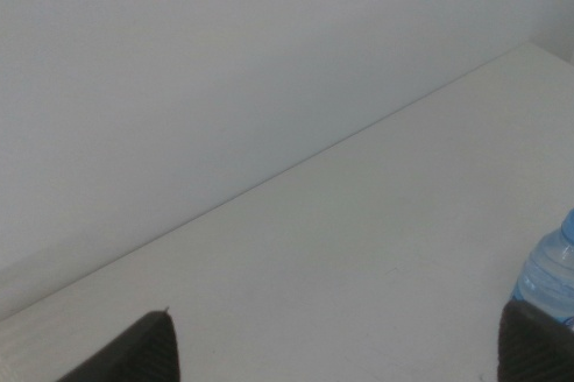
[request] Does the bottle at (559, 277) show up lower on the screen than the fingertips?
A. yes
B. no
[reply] B.
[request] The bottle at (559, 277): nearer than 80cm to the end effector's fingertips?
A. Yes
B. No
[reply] A.
